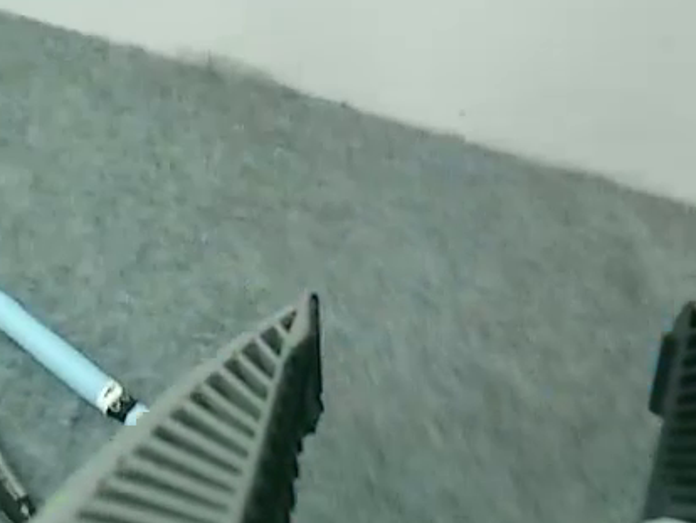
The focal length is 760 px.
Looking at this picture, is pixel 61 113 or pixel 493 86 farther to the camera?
pixel 493 86

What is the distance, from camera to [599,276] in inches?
17.61

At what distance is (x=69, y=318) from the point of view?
31.7cm

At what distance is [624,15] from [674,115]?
9.6 cm

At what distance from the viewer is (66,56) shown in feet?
1.392

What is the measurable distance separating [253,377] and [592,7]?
430 millimetres

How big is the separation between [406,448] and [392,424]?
0.038ft

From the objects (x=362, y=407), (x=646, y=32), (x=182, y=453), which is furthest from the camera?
(x=646, y=32)

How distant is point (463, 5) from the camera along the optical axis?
464 mm

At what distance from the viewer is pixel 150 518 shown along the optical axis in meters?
0.086

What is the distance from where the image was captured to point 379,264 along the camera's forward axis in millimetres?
394

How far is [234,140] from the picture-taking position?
42.2cm

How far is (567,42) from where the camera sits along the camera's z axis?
482 mm

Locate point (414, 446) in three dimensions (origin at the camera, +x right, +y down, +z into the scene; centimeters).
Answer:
(2.9, 8.0, 33.1)

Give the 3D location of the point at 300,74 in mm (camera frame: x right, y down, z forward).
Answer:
(-33, -128, 518)

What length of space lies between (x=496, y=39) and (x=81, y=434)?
0.342m

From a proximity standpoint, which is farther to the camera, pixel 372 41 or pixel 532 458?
pixel 372 41

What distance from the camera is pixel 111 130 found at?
1.308 feet

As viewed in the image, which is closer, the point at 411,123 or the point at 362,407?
the point at 362,407

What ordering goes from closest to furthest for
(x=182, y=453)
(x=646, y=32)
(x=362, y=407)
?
(x=182, y=453) < (x=362, y=407) < (x=646, y=32)

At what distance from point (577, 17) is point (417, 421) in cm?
28.6

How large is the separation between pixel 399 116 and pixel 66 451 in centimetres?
33.3

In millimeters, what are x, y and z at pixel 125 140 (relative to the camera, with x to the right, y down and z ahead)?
(-113, -62, 395)
